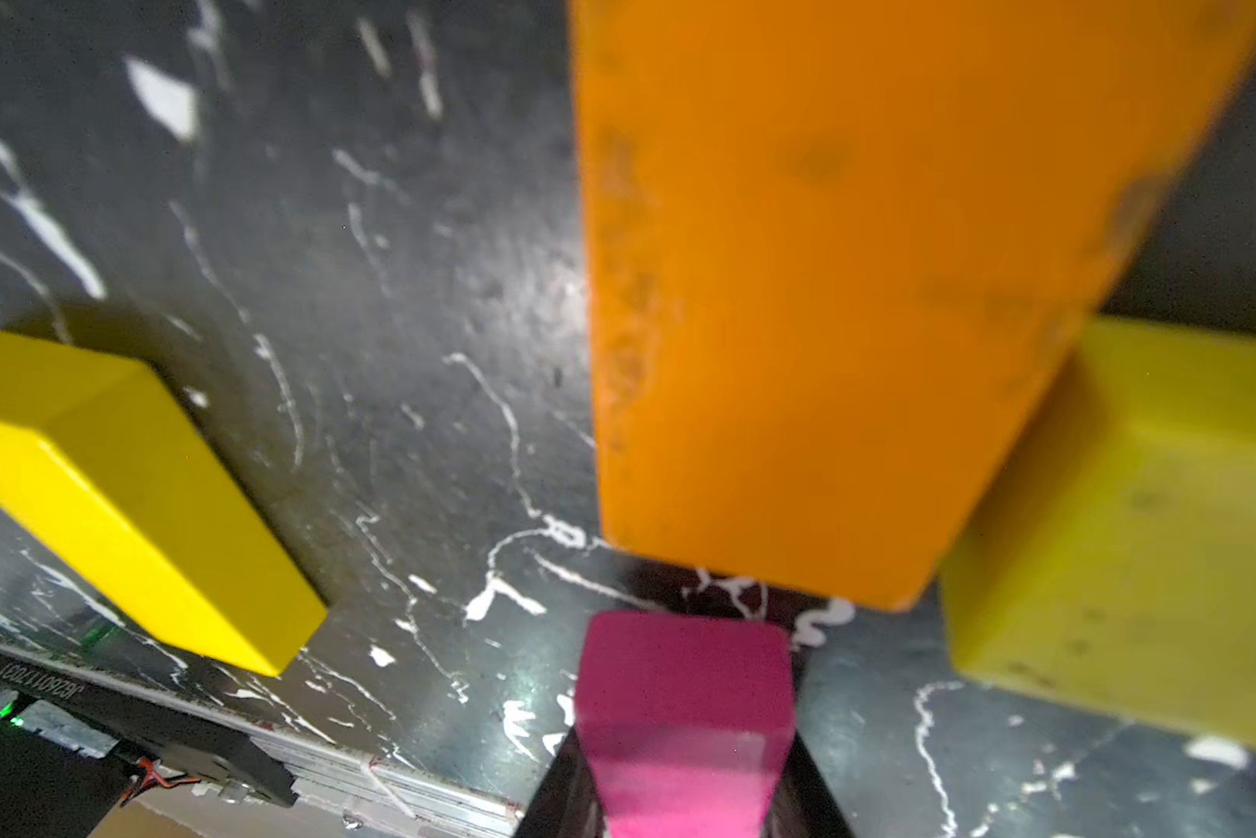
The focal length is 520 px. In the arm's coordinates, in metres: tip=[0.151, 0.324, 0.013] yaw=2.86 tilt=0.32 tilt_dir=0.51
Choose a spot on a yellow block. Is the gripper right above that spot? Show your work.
Yellow block: at (1213, 555)
Going straight down, the gripper lands at: (693, 742)
Offset right in the image ≈ 0.037 m
Offset up in the image ≈ 0.073 m
Image right, in the arm's axes = (cos(yaw), sin(yaw)) = (cos(2.86), sin(2.86)) = (-0.961, 0.278)
Image up, in the arm's axes = (-sin(yaw), cos(yaw)) = (-0.278, -0.961)
Move = offset right × image right + offset up × image up = 0.037 × (-0.961, 0.278) + 0.073 × (-0.278, -0.961) = (-0.056, -0.060) m
Goal = tip + move = (0.151, 0.324) + (-0.056, -0.060) = (0.095, 0.264) m
Distance to move = √((-0.056)² + (-0.060)²) = 0.082 m
Lined up (within 0.02 m)? 0.082 ≥ 0.02, so no
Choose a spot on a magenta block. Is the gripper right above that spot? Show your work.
Magenta block: at (684, 723)
Going straight down, the gripper lands at: (693, 742)
Offset right in the image ≈ 0.001 m
Offset up in the image ≈ 0.030 m
Image right, in the arm's axes = (cos(yaw), sin(yaw)) = (cos(2.86), sin(2.86)) = (-0.961, 0.278)
Image up, in the arm's axes = (-sin(yaw), cos(yaw)) = (-0.278, -0.961)
Move = offset right × image right + offset up × image up = 0.001 × (-0.961, 0.278) + 0.030 × (-0.278, -0.961) = (-0.009, -0.029) m
Goal = tip + move = (0.151, 0.324) + (-0.009, -0.029) = (0.142, 0.295) m
Distance to move = √((-0.009)² + (-0.029)²) = 0.030 m
Lined up (within 0.02 m)? 0.030 ≥ 0.02, so no
